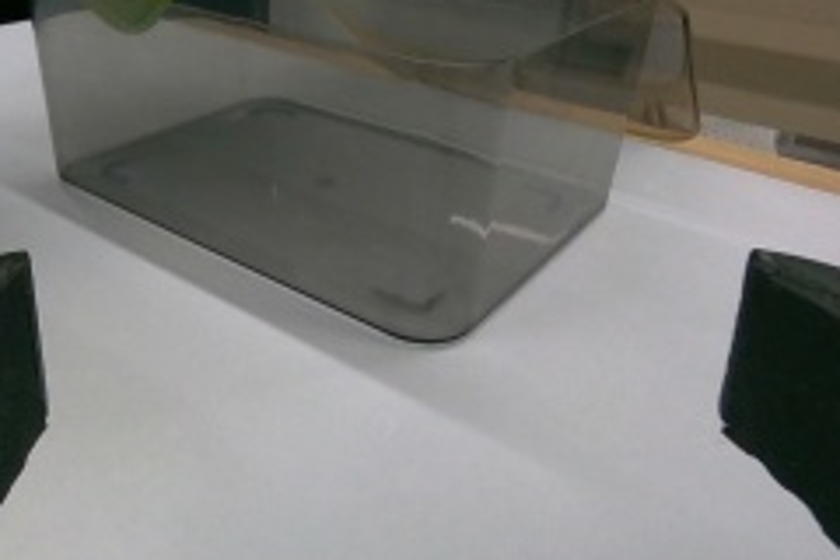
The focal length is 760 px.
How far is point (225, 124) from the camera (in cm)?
27.8
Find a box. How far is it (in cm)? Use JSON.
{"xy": [358, 117], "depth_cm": 23.7}
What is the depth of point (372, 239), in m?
0.253
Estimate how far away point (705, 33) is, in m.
1.344
